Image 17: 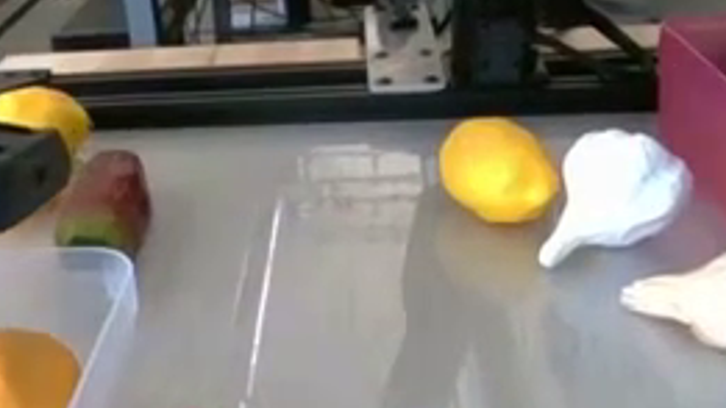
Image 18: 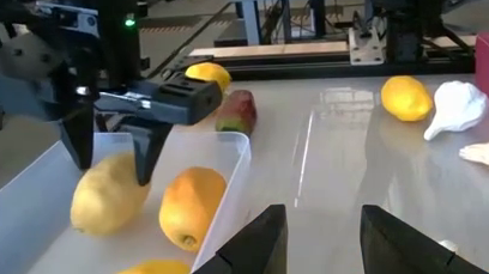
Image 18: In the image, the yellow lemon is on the right.
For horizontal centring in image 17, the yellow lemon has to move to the left.
